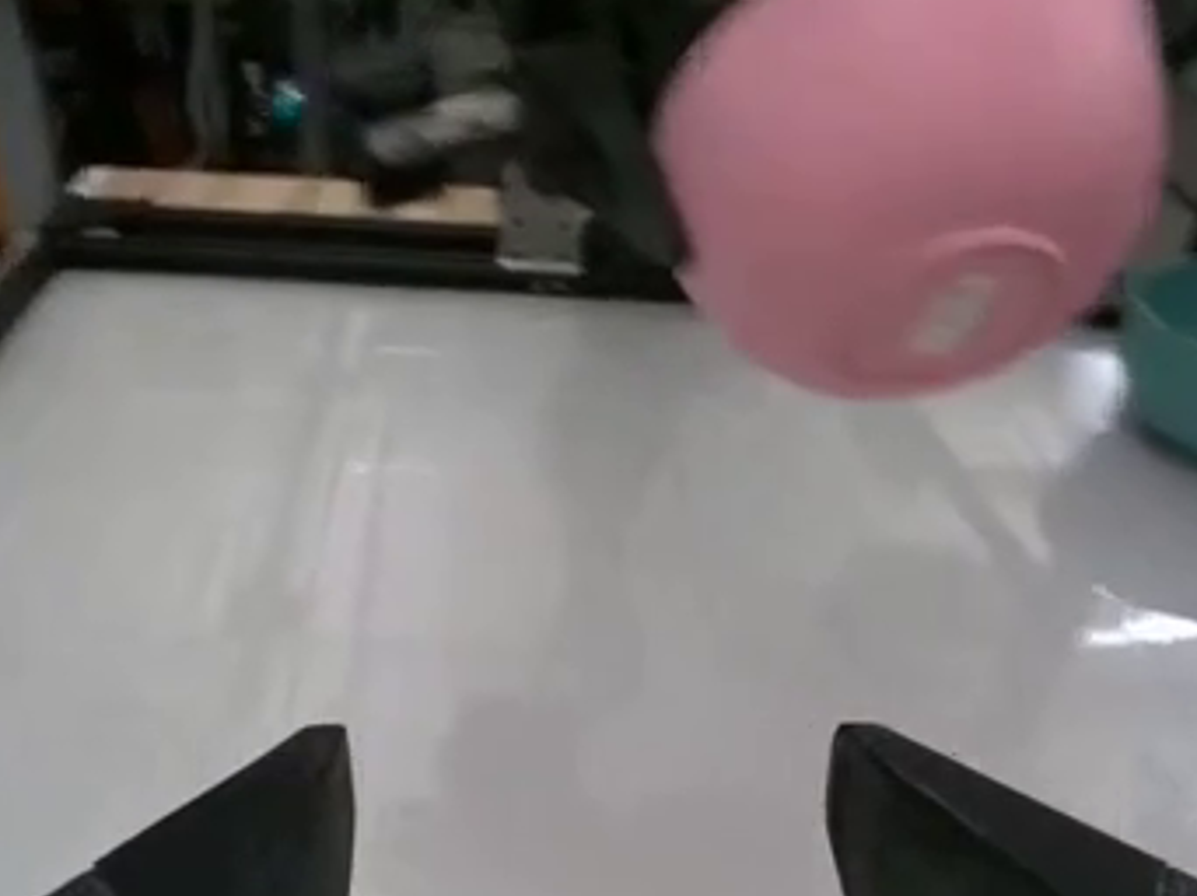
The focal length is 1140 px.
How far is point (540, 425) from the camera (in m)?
0.602
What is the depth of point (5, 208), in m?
2.252
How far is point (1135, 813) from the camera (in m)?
0.408
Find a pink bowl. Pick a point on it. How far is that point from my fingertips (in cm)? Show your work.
Where the fingertips would meet: pixel (592, 782), depth ≈ 11.0 cm
Pink bowl: pixel (915, 106), depth ≈ 27.9 cm
Forward = object depth − fingertip depth = 27.9 − 11.0 = 16.9 cm
Right of the fingertips ≈ 9.6 cm
Down from the fingertips ≈ -13.7 cm
Total distance = √(forward² + right² + down²) = √(16.9² + 9.6² + (-13.7)²) = 23.8 cm
